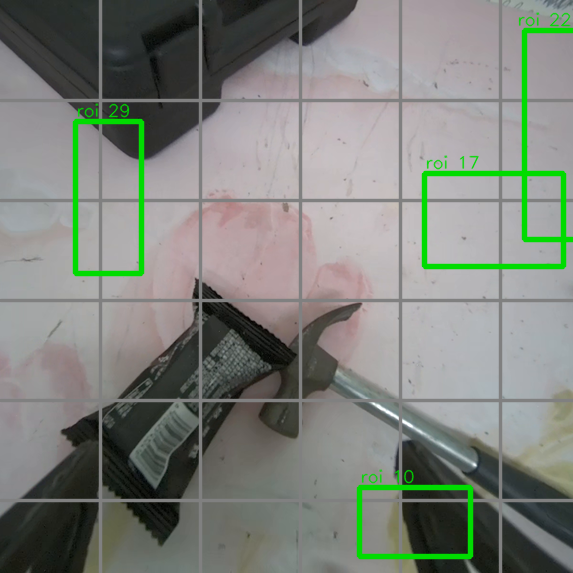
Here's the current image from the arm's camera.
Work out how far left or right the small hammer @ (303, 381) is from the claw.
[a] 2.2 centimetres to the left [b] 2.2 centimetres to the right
b
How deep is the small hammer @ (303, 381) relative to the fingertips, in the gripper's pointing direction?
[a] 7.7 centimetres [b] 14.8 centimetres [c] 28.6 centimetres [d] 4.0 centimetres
d
